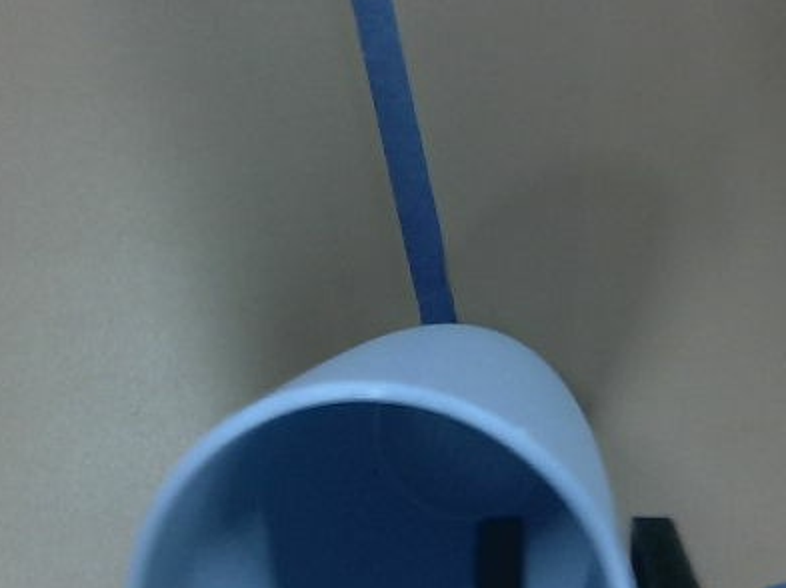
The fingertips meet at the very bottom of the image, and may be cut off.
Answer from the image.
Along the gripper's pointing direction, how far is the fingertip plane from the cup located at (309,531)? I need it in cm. About 2.8 centimetres
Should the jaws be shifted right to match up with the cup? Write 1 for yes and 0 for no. 0
